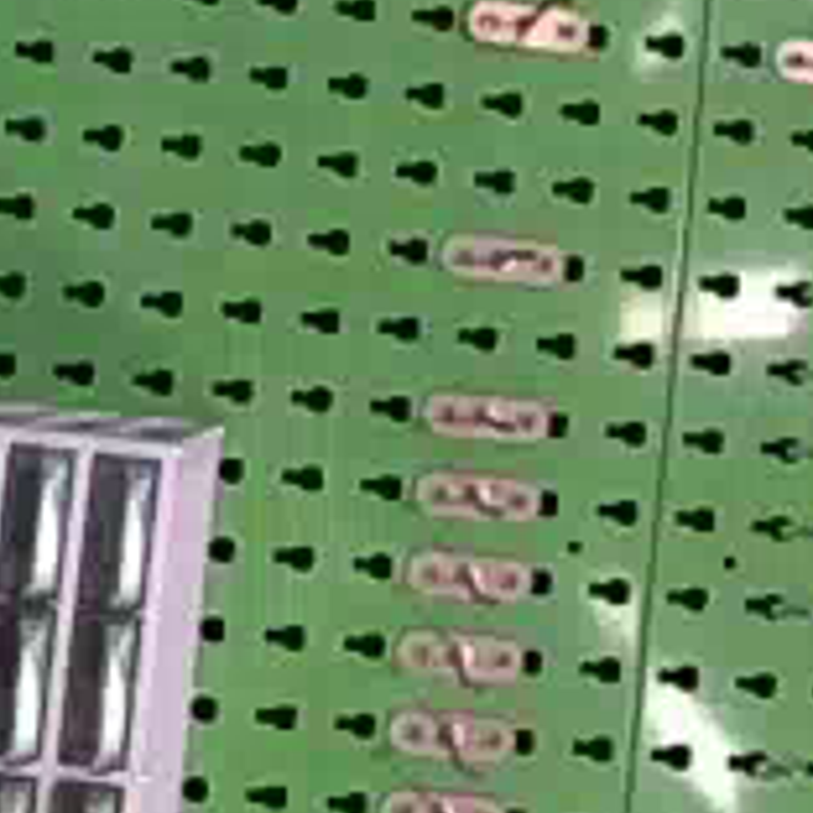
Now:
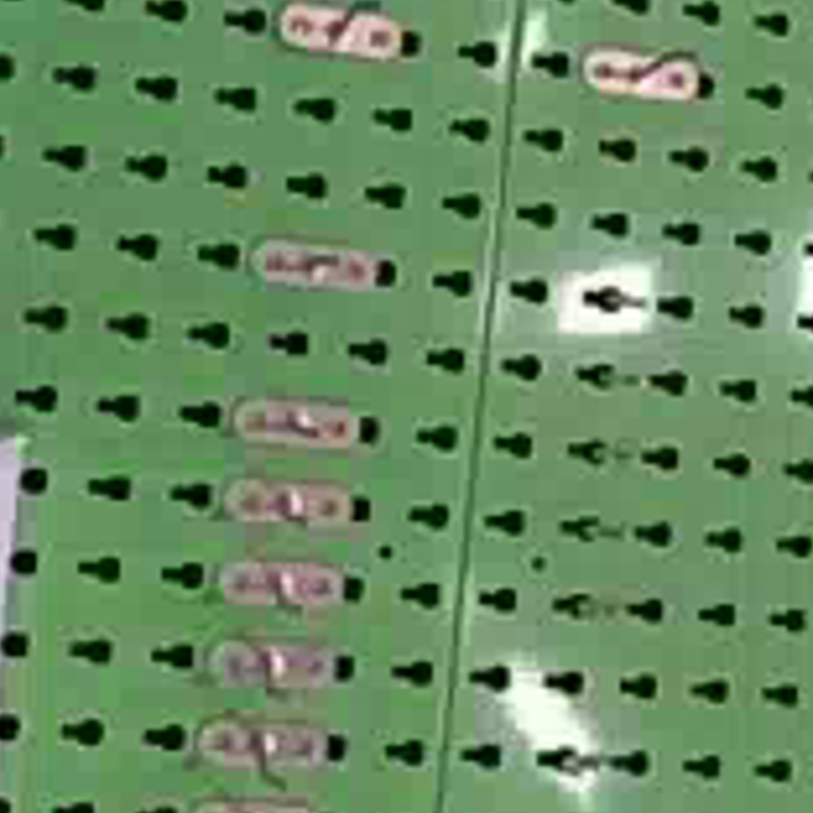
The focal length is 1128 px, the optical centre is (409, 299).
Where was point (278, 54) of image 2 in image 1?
[466, 51]
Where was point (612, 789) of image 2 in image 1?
[806, 797]
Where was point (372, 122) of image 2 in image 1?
[559, 117]
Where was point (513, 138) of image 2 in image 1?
[701, 130]
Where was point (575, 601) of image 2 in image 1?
[768, 602]
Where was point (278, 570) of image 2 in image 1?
[467, 563]
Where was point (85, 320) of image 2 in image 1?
[279, 314]
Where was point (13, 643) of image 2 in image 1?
[211, 627]
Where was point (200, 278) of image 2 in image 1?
[390, 273]
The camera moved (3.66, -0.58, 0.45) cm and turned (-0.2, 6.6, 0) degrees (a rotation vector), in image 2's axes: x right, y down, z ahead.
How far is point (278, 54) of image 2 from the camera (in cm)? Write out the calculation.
Same point in image 1: (466, 51)
Lens distortion: small
With the camera's turn undone = (466, 51) rotated by (0.2, -6.6, 0) degrees = (336, 47)
Disparity in x = 336 − 278 = 58 px
Pixels from centre = 336 − 409 = -73 px
Depth = (focal length × move right − pixels from centre × move ahead) / disparity = (1128 × 3.66 − (-73) × 0.45) / 58 = (4128.48 − (-32.85)) / 58 = 4161.33 / 58 = 71.7 cm
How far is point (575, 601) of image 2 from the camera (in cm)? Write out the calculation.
Same point in image 1: (768, 602)
Lens distortion: small
With the camera's turn undone = (768, 602) rotated by (0.2, -6.6, 0) degrees = (629, 589)
Disparity in x = 629 − 575 = 54 px
Pixels from centre = 629 − 409 = 220 px
Depth = (focal length × move right − pixels from centre × move ahead) / disparity = (1128 × 3.66 − 220 × 0.45) / 54 = (4128.48 − 99) / 54 = 4029.48 / 54 = 74.6 cm
